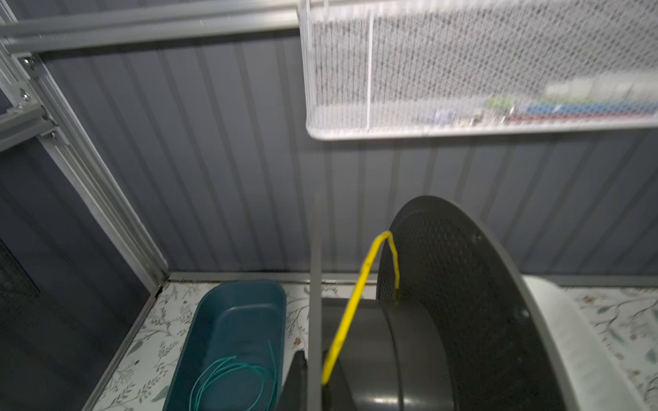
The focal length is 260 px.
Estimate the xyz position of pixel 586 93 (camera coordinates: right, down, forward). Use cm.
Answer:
(24.8, -10.1, 27.2)

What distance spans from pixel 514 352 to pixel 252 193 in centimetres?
46.3

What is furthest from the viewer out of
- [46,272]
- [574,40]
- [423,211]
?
[46,272]

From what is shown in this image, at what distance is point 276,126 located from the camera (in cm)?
41.8

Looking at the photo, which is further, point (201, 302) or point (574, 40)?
point (201, 302)

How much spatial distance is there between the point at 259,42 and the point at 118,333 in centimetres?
59.8

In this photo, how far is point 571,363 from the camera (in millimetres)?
422

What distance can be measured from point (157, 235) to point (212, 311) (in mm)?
225

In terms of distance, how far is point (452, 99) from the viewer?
0.869 ft

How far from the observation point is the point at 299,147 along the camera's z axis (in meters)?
0.437

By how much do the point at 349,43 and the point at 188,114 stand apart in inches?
11.77

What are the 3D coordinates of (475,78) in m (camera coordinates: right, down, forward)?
(0.134, -0.109, 0.254)

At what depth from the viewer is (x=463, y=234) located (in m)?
0.117

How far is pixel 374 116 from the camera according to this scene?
27.3cm

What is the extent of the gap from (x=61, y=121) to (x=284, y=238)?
0.414 meters

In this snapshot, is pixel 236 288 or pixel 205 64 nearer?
pixel 205 64

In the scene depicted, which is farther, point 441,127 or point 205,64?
point 205,64

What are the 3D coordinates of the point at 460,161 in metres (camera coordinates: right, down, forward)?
(0.213, -0.066, 0.443)

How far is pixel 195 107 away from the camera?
0.404 metres

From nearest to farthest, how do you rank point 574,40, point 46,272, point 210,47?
point 574,40 → point 210,47 → point 46,272

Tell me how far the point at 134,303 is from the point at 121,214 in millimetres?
199

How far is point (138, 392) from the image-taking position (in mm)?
410

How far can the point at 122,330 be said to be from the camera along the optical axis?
0.525m
